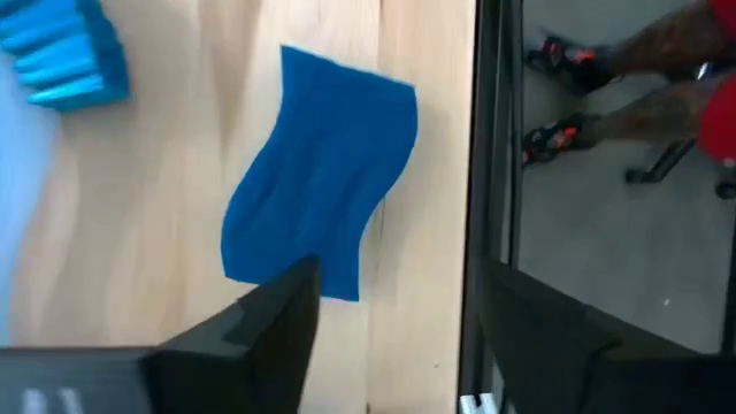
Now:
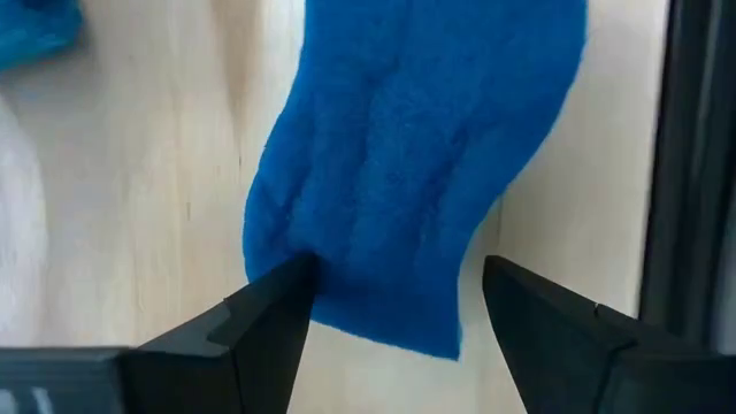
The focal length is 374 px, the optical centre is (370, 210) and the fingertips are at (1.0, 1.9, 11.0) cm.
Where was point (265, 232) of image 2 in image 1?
[239, 222]
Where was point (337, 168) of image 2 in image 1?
[287, 186]
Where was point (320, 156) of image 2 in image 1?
[277, 179]
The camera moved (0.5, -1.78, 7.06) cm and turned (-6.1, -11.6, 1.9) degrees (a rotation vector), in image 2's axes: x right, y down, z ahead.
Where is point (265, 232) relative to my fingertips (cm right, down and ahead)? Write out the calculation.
Match in image 1: (239, 222)
Lens distortion: small
Corrected for the turn = (239, 222) rotated by (6.1, 11.6, -1.9) degrees = (319, 185)
Disparity in x = 319 - 265 = 54 px
Pixels from centre = 319 - 370 = -51 px
Depth = (focal length * move right - pixels from centre * move ahead) / disparity = (374 * 0.5 - (-51) * 7.06) / 54 = (187 - (-360.06)) / 54 = 547.06 / 54 = 10.1 cm
Right of the camera = (x - centre x) * depth / focal length = (265 - 370) * 10.1 / 374 = -2.8 cm
Down from the camera = (y - centre y) * depth / focal length = (232 - 210) * 10.1 / 374 = 0.6 cm
From the fingertips = (right, down, depth) - fingertips = (-2.8, 0.6, 10.1) - (1.0, 1.9, 11.0) = (-3.8, -1.3, -0.9) cm
Between the fingers? maybe
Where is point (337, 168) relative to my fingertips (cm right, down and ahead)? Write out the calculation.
Match in image 1: (287, 186)
Lens distortion: small
Corrected for the turn = (287, 186) rotated by (6.1, 11.6, -1.9) degrees = (362, 148)
Disparity in x = 362 - 337 = 25 px
Pixels from centre = 362 - 370 = -8 px
Depth = (focal length * move right - pixels from centre * move ahead) / disparity = (374 * 0.5 - (-8) * 7.06) / 25 = (187 - (-56.48)) / 25 = 243.48 / 25 = 9.7 cm
Right of the camera = (x - centre x) * depth / focal length = (337 - 370) * 9.7 / 374 = -0.9 cm
Down from the camera = (y - centre y) * depth / focal length = (168 - 210) * 9.7 / 374 = -1.1 cm
From the fingertips = (right, down, depth) - fingertips = (-0.9, -1.1, 9.7) - (1.0, 1.9, 11.0) = (-1.9, -3.0, -1.3) cm
Between the fingers? no
